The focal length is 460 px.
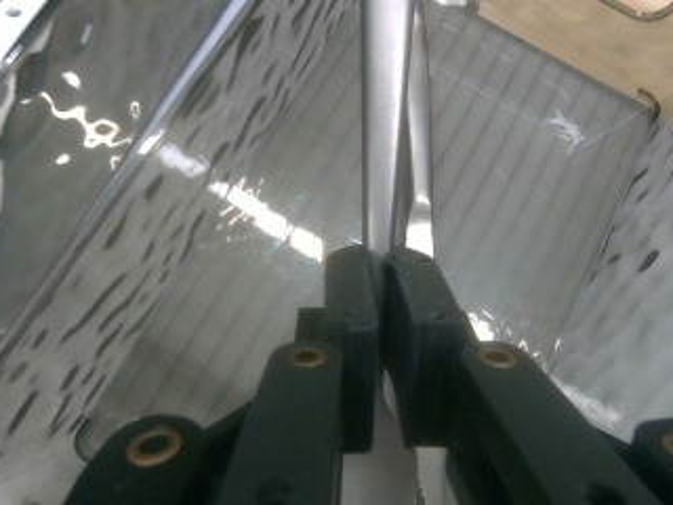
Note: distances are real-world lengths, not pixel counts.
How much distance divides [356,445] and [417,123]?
143 millimetres

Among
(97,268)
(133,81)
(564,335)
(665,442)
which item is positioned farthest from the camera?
(564,335)

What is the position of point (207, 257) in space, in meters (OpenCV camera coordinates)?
(-0.051, 0.002, 0.182)

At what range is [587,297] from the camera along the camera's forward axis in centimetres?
18.6

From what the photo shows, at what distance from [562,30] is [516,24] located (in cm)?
2.0

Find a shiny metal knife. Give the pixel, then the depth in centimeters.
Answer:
(394,127), 8.4 centimeters

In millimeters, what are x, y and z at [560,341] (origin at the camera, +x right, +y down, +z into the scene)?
(92, 37, 188)

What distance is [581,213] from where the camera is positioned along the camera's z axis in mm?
201

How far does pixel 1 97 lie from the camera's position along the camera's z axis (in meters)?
0.115

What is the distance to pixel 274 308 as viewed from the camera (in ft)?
0.596

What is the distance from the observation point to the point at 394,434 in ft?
0.309

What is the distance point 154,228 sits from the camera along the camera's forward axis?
136 millimetres

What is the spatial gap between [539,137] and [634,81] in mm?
52

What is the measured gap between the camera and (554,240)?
19.8 centimetres

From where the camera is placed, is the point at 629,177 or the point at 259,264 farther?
the point at 629,177

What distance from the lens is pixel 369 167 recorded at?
0.085 meters

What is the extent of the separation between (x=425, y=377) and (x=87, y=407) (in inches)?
5.58

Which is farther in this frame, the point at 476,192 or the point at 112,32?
the point at 476,192
